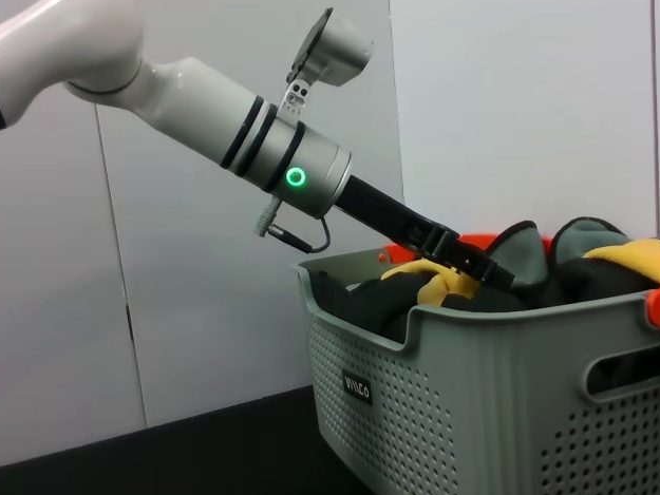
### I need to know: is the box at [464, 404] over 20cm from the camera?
Yes.

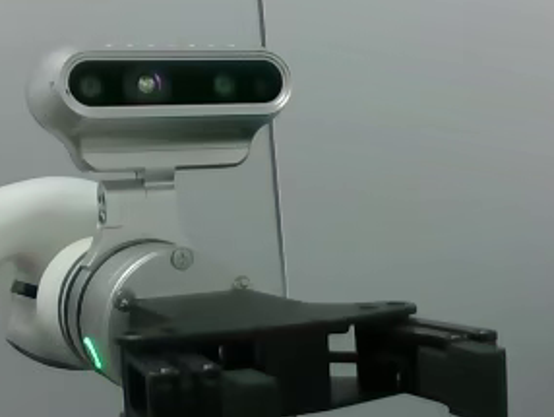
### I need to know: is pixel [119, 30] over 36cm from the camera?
Yes.

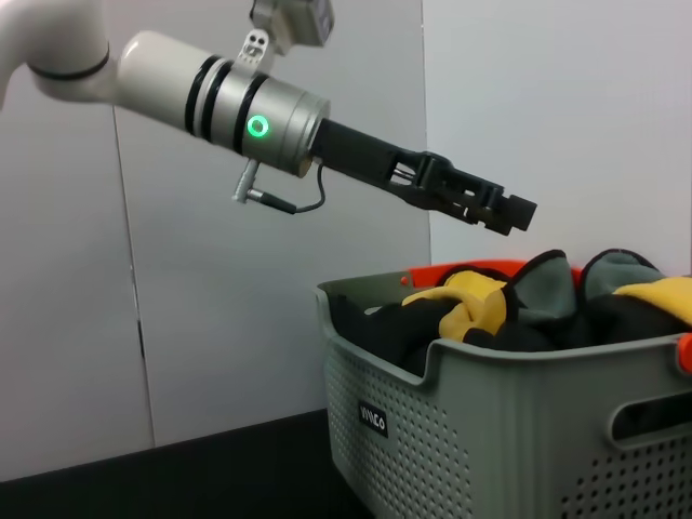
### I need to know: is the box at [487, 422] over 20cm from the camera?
Yes.

